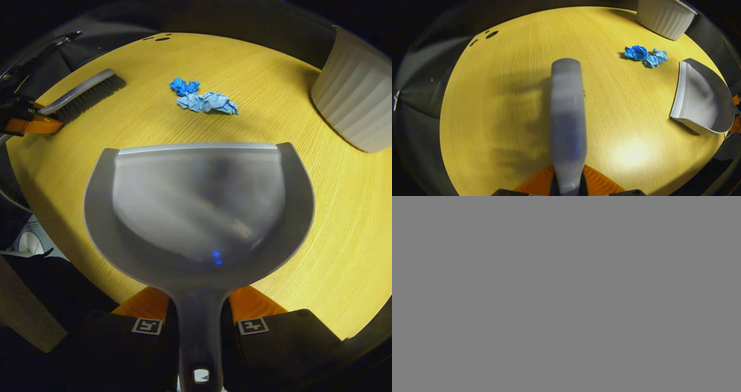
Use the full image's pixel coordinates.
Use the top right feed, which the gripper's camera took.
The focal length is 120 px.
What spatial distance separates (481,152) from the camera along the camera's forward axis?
0.136 m

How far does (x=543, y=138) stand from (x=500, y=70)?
16.6cm

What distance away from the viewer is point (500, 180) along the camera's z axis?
4.53 inches

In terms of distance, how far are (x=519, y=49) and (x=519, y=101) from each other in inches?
5.56

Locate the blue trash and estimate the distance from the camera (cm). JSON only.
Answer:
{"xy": [647, 56], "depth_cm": 17.6}

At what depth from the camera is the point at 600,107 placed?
6.09 inches

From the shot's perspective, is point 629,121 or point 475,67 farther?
point 475,67

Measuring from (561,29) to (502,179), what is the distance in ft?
1.179

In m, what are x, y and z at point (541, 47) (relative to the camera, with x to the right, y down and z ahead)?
(-0.049, -0.117, 0.219)

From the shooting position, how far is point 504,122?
15.5 cm

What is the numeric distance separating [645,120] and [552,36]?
0.254 metres

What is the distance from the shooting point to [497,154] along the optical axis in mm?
134

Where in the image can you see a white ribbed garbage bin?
(664, 13)

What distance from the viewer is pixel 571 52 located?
0.205m

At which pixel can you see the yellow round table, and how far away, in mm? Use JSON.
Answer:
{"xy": [499, 125], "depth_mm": 154}

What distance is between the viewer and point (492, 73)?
8.03 inches

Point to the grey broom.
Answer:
(567, 117)

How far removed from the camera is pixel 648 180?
9.9cm

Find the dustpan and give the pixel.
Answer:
(701, 97)

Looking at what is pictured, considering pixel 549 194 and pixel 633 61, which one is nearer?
pixel 549 194

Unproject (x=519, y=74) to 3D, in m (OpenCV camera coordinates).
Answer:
(-0.081, -0.048, 0.193)
